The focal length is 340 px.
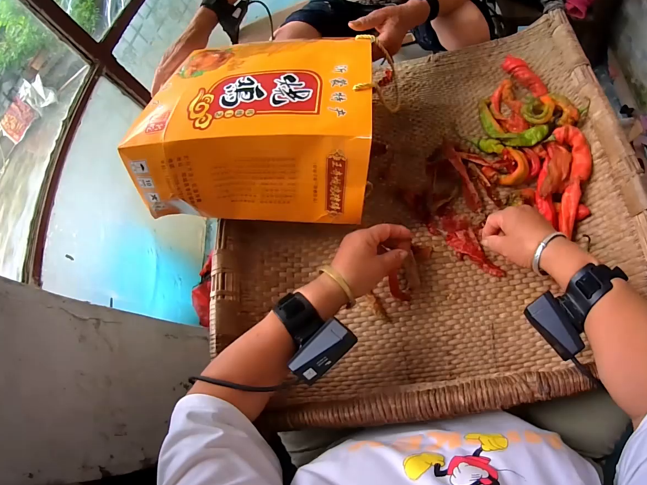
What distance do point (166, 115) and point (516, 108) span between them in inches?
19.93

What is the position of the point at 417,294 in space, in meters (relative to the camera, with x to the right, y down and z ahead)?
(0.123, 0.068, 0.432)

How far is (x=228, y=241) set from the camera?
0.47m

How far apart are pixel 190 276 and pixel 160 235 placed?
15.9 centimetres

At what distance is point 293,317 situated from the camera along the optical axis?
34.1 centimetres

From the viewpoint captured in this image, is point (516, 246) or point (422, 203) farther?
point (422, 203)

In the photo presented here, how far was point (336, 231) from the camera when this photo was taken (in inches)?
20.75

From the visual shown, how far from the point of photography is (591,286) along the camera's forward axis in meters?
0.23

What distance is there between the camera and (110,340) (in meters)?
0.45

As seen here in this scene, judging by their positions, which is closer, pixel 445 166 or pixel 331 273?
pixel 331 273

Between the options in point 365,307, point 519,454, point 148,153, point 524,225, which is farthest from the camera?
point 365,307

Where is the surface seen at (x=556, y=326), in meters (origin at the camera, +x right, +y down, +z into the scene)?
(0.214, 0.076, 0.254)

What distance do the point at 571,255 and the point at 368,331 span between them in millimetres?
282

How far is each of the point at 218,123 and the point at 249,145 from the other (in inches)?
1.76

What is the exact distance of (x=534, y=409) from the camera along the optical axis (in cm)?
30.8

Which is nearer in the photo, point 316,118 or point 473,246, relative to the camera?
point 316,118

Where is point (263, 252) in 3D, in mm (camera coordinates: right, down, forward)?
(-89, 14, 501)

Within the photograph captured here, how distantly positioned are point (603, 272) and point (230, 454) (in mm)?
375

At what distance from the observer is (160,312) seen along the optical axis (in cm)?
81.5

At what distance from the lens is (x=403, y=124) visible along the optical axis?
0.54 metres

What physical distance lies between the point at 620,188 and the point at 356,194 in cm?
34.1

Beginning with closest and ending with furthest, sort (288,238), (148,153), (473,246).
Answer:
1. (148,153)
2. (473,246)
3. (288,238)

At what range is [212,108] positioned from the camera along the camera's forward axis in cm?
35.1
